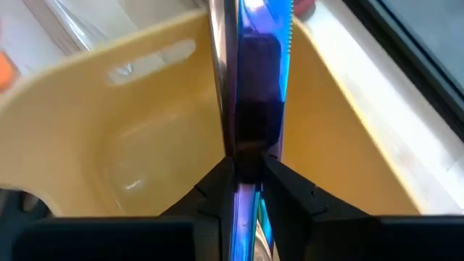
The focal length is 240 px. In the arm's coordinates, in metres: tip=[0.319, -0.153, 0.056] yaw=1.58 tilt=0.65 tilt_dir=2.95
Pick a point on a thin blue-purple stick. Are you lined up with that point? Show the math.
Thin blue-purple stick: at (249, 86)
Where the gripper would land if lowered straight down: (253, 170)
Offset right in the image ≈ -0.007 m
Offset up in the image ≈ 0.030 m
Image right, in the arm's axes = (cos(yaw), sin(yaw)) = (cos(1.58), sin(1.58)) = (-0.009, 1.000)
Image up, in the arm's axes = (-sin(yaw), cos(yaw)) = (-1.000, -0.009)
Move = offset right · image right + offset up · image up = -0.007 · (-0.009, 1.000) + 0.030 · (-1.000, -0.009) = (-0.030, -0.007) m
Target = tip + move = (0.319, -0.153) + (-0.030, -0.007) = (0.289, -0.160) m
Length of the move = √((-0.030)² + (-0.007)²) = 0.031 m
Lined up (within 0.02 m)? 0.031 ≥ 0.02, so no
